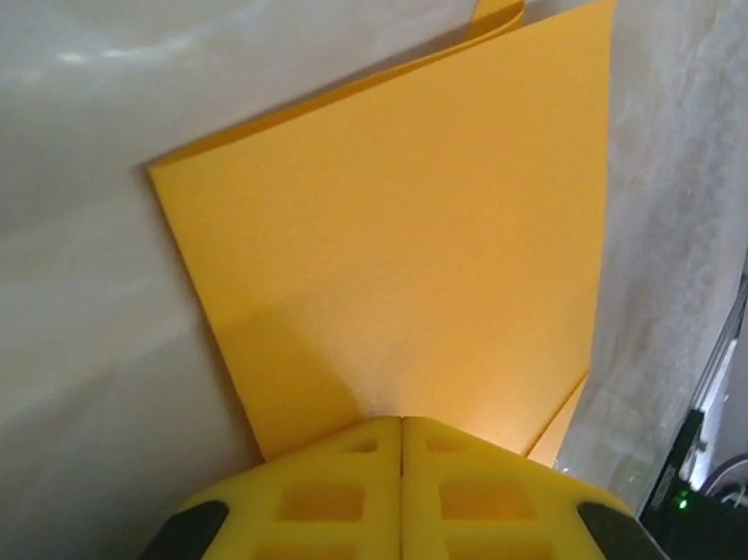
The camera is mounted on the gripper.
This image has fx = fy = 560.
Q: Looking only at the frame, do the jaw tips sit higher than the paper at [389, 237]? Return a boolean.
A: False
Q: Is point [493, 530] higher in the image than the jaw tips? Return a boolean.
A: False
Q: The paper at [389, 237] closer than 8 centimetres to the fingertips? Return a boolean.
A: True
